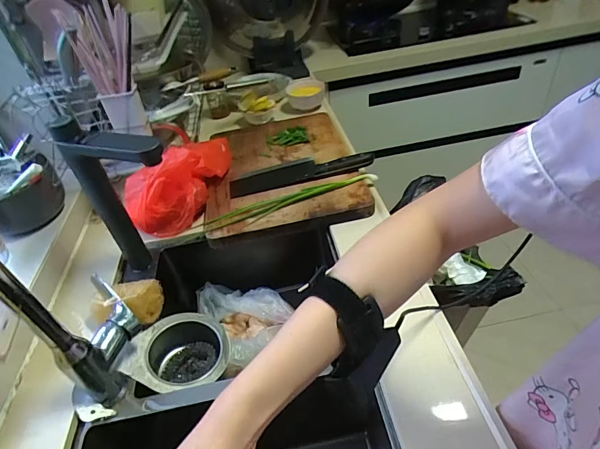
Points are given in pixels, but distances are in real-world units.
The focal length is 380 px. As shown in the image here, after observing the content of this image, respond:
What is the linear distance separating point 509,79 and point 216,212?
142.0 centimetres

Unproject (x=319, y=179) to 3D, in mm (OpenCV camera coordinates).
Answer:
(39, -92, 759)

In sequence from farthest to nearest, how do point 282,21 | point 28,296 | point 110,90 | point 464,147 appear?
point 464,147 > point 282,21 > point 110,90 > point 28,296

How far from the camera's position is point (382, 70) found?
1.408 meters

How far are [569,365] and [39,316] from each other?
0.511 m

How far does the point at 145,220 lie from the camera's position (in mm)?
697

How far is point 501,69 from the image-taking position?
1.518m

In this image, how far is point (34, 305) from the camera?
1.286 feet

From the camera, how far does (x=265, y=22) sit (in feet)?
3.987

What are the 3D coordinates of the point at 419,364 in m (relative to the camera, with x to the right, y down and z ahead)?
(0.148, 0.175, 0.468)

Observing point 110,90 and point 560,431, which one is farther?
point 110,90

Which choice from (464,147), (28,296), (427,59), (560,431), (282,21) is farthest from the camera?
(464,147)

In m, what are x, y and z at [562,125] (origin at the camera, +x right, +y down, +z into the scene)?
(0.163, -0.062, 0.234)

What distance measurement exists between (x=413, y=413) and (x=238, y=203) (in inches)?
18.84

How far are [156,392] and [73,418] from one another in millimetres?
99

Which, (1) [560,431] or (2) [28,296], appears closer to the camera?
(1) [560,431]

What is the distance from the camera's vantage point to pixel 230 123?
1.059 meters

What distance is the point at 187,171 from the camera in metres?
0.721

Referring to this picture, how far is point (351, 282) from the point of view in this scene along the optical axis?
283mm

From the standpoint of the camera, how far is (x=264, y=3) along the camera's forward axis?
3.678 ft

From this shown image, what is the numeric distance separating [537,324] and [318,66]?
1.245 m

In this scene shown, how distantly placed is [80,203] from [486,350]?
139.5cm

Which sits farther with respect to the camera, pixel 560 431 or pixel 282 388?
pixel 560 431
